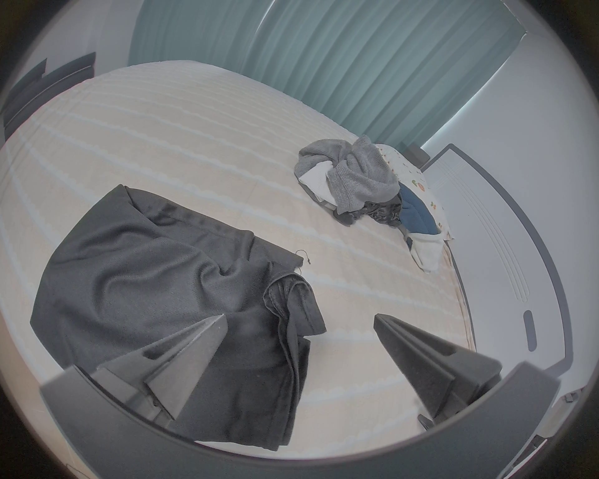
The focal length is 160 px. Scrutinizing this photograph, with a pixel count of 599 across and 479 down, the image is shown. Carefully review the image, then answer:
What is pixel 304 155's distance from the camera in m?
0.38

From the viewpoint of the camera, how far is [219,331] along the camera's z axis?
0.08m

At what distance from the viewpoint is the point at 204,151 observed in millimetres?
247

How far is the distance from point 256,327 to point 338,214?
24.5cm

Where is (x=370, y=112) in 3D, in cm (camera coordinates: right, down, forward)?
(60.3, -107.5, 106.8)

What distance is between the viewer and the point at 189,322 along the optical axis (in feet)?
0.35

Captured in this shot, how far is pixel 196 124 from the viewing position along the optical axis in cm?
27.6

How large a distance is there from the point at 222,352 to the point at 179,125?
1.360 ft

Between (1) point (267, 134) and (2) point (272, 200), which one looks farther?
(1) point (267, 134)

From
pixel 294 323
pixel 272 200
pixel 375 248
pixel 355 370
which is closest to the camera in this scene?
pixel 294 323

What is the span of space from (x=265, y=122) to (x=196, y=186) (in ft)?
1.19

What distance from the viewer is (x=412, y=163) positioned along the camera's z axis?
1.11 meters

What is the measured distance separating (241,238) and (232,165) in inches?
6.40

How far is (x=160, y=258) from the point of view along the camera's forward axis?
0.389 ft

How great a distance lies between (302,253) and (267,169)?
0.599 feet

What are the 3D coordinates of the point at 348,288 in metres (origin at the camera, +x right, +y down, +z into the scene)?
(0.079, 0.077, 0.243)

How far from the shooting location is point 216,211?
20.3cm

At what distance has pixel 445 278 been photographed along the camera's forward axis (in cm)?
50.3

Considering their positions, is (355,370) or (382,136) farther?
(382,136)

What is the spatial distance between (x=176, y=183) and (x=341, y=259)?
0.939 feet

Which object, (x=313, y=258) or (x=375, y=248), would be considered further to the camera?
(x=375, y=248)

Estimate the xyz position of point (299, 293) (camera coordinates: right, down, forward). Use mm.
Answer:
(1, 62, 181)

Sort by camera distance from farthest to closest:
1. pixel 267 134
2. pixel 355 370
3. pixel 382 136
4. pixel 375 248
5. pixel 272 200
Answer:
pixel 382 136 > pixel 267 134 > pixel 375 248 > pixel 272 200 > pixel 355 370
